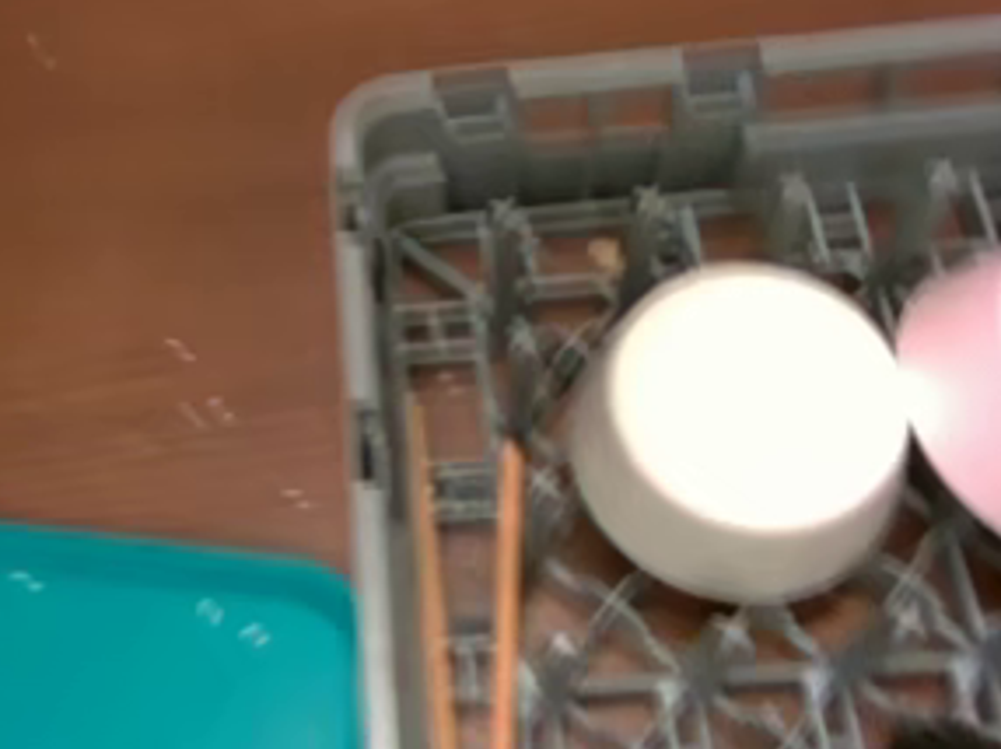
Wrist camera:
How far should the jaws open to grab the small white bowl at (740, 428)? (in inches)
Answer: 4
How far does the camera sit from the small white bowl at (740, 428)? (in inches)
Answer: 15
